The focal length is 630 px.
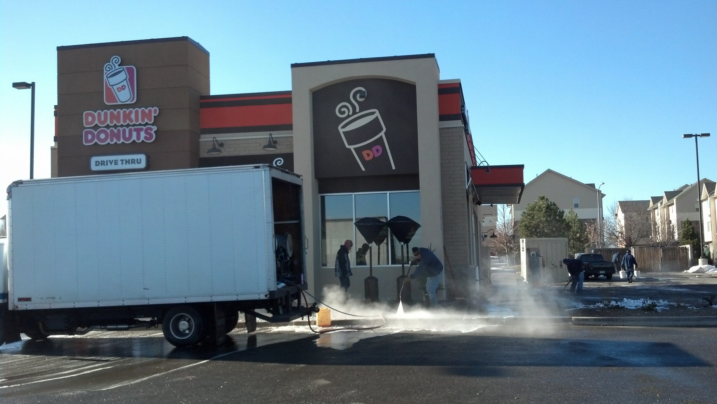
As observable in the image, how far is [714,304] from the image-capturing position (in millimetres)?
14875

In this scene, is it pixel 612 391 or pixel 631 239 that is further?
pixel 631 239

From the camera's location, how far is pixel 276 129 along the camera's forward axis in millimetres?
19312

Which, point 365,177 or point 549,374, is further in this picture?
point 365,177

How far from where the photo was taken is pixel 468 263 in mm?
18688

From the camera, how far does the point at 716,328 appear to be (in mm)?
12070

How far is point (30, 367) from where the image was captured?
33.2 feet

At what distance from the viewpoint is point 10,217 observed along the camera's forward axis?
11.9 m

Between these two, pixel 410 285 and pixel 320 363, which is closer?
pixel 320 363

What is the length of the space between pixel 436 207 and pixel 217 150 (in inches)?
277

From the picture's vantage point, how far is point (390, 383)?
24.9 feet

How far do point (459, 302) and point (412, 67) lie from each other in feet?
22.5

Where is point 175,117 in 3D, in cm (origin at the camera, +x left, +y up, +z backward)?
(560, 258, -1914)

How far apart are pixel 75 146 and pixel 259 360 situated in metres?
12.7

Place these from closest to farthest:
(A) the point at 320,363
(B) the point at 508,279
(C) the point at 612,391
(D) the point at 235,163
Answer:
(C) the point at 612,391 < (A) the point at 320,363 < (D) the point at 235,163 < (B) the point at 508,279

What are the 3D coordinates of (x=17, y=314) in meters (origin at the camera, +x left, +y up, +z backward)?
(6.67, -2.20, -12.23)

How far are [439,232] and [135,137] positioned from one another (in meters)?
9.66

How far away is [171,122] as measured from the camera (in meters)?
19.2

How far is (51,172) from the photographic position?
68.2 feet

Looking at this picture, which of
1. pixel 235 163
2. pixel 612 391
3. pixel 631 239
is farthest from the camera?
pixel 631 239

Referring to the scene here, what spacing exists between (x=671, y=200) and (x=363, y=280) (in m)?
63.8

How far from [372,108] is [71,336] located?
10050mm

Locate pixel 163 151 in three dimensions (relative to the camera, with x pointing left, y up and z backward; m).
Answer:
(5.97, 1.54, -19.14)
